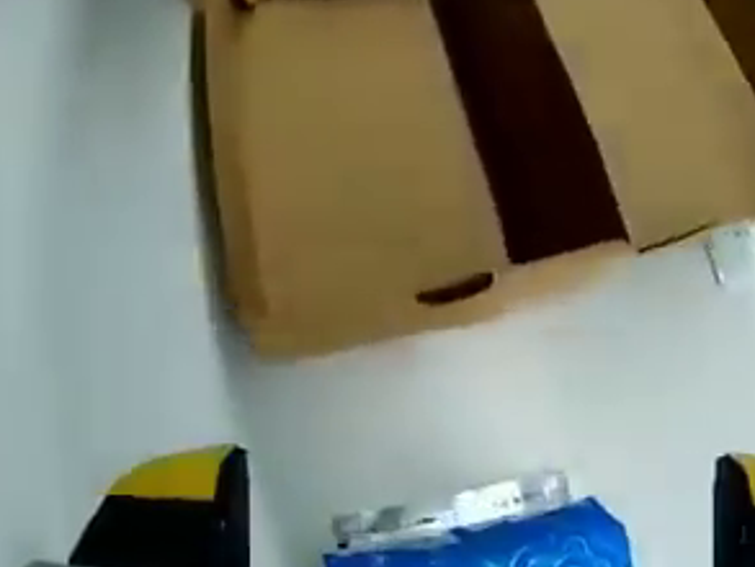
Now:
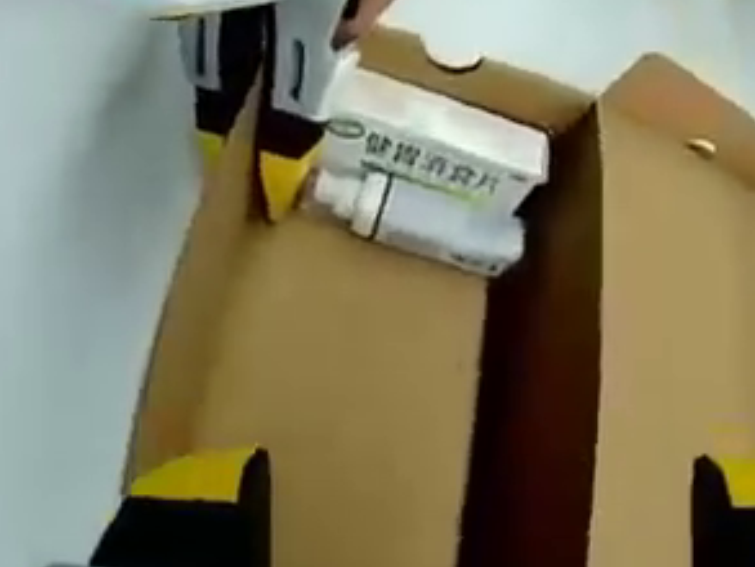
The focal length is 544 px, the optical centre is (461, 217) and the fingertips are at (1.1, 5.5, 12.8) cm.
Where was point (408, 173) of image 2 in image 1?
out of view
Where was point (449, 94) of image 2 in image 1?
out of view
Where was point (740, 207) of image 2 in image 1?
out of view
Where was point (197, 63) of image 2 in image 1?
out of view
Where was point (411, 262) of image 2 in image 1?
out of view
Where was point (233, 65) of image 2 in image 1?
out of view
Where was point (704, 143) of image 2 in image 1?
out of view
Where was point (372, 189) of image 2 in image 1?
out of view
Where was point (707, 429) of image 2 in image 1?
[649, 40]
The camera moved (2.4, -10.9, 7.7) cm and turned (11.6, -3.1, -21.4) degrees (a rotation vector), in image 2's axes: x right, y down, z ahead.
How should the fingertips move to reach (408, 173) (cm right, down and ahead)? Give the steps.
In image 1: out of view, so can't triangulate
Estimated depth ~ 27.1 cm
Right of the camera = (x - centre x) * depth / focal length = (408 - 461) * 27.1 / 544 = -2.6 cm
Down from the camera = (y - centre y) * depth / focal length = (173 - 217) * 27.1 / 544 = -2.2 cm
Offset = (right, down, depth) - fingertips = (-2.6, -2.2, 27.1) - (1.1, 5.5, 12.8) = (-3.7, -7.7, 14.3) cm
Between the fingers? no
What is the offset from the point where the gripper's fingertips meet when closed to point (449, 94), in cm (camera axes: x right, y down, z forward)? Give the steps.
In image 1: out of view, so can't triangulate
Estimated depth ~ 26.1 cm
Right of the camera ~ -0.6 cm
Down from the camera ~ -6.1 cm
Offset = (right, down, depth) - fingertips = (-0.6, -6.1, 26.1) - (1.1, 5.5, 12.8) = (-1.7, -11.6, 13.3) cm
Between the fingers? no
